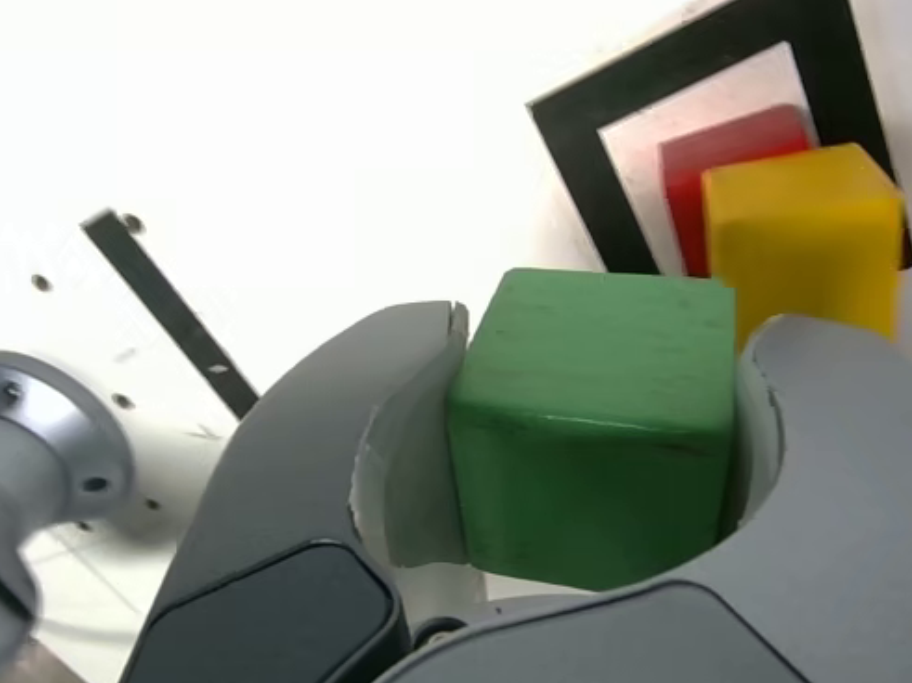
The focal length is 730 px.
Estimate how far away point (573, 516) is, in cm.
10.6
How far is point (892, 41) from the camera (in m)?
0.211
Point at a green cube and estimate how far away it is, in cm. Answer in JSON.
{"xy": [595, 424], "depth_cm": 9.5}
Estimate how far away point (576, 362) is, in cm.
10.3
